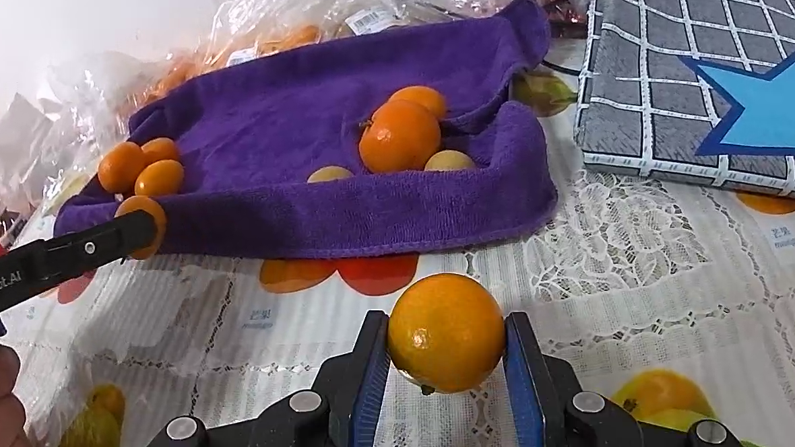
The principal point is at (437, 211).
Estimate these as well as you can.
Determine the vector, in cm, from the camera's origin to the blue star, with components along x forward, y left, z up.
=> (18.0, -19.7, 6.3)
